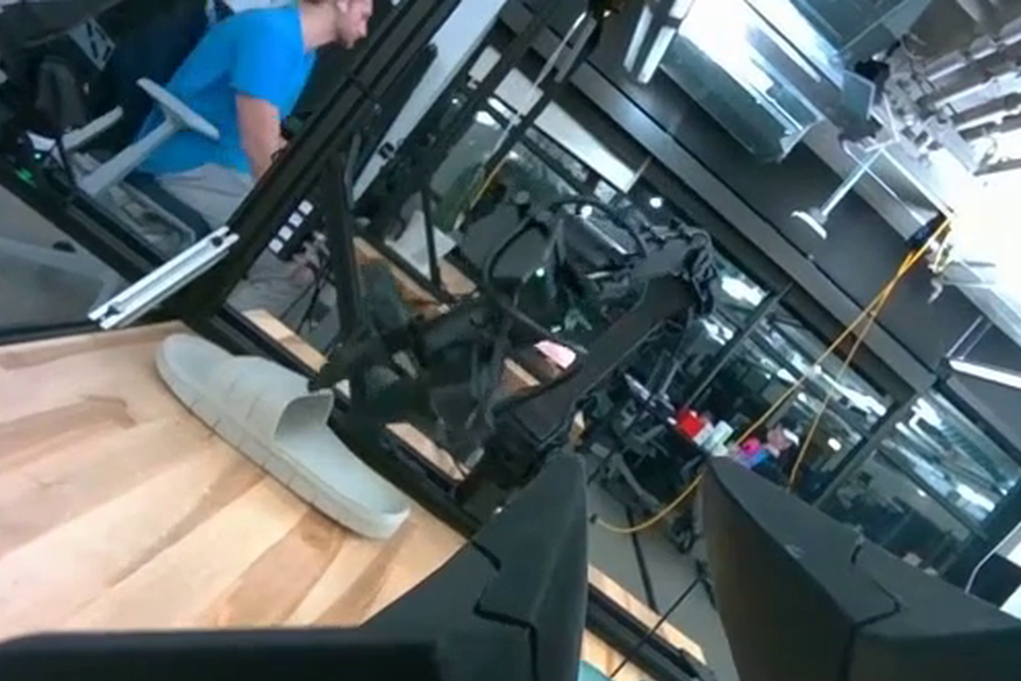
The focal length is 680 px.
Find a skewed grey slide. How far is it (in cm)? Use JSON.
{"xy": [240, 391], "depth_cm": 56.6}
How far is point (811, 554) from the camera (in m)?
0.071
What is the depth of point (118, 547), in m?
0.397
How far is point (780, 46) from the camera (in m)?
3.373
